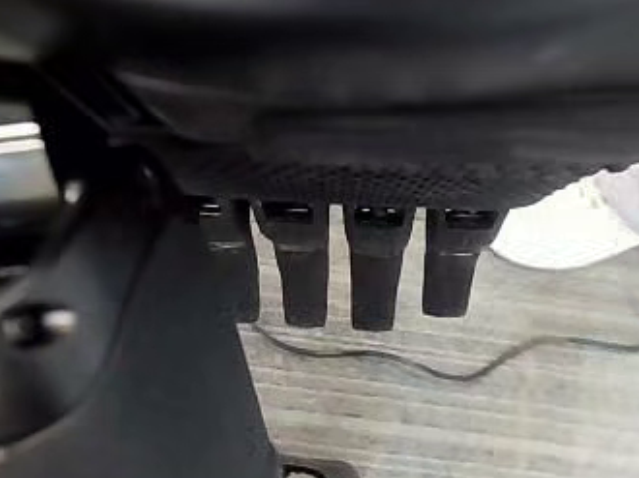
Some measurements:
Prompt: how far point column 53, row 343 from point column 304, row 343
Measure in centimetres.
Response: 52.5 centimetres

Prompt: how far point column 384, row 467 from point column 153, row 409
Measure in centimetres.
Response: 52.3 centimetres

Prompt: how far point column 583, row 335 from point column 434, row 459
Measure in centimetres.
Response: 19.1 centimetres

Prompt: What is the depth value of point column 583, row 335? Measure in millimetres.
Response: 550 millimetres

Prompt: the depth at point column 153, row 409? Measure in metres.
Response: 0.064 metres

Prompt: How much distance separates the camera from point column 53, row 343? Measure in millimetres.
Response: 52 millimetres

